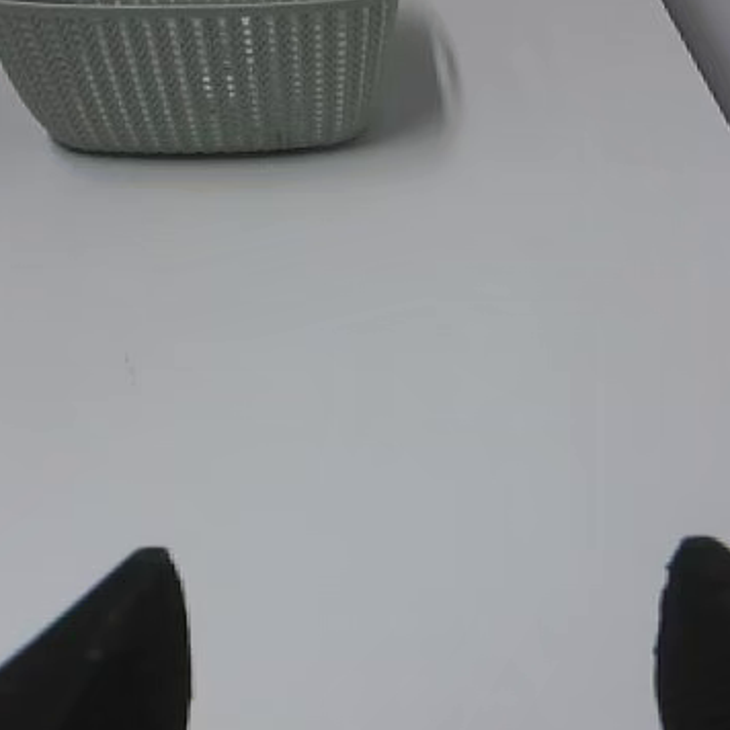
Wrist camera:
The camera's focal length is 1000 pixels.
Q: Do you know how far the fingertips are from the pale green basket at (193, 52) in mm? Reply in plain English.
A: About 396 mm straight-line.
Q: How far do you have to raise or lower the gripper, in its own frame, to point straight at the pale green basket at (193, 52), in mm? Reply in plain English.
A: Go 33 mm up.
